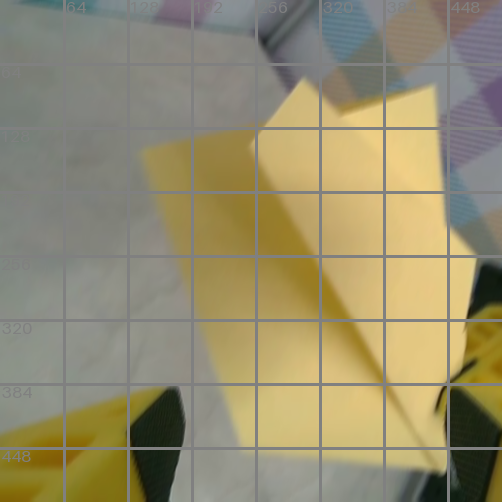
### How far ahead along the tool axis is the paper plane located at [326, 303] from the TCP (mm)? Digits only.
46

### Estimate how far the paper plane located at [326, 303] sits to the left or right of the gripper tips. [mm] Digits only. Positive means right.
5

